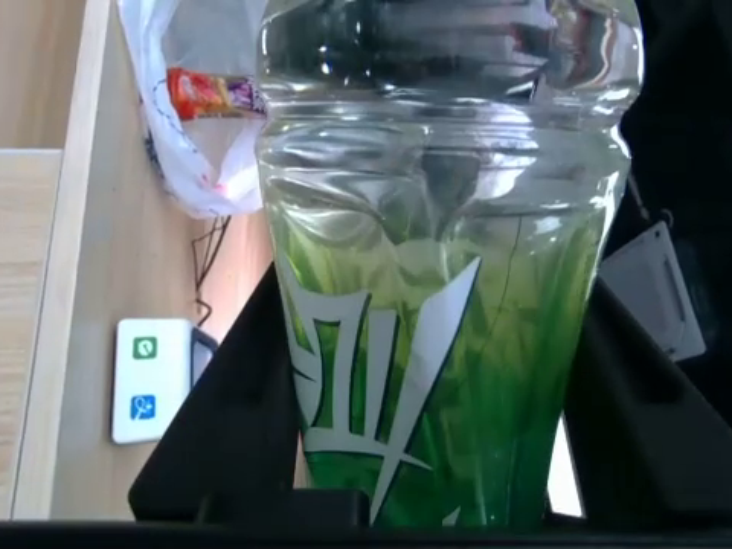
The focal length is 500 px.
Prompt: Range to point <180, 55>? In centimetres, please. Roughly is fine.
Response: ~72 centimetres

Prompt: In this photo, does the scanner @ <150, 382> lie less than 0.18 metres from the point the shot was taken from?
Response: no

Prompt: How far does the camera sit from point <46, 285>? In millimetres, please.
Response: ~321 millimetres

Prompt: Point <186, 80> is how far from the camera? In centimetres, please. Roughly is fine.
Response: ~66 centimetres

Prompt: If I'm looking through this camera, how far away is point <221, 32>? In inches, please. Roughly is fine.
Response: ~28 inches

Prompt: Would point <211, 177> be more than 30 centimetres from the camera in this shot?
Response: yes

